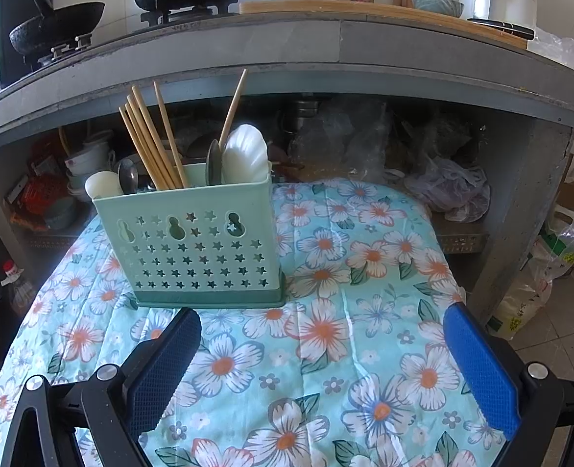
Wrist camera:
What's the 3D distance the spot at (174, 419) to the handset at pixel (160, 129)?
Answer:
not found
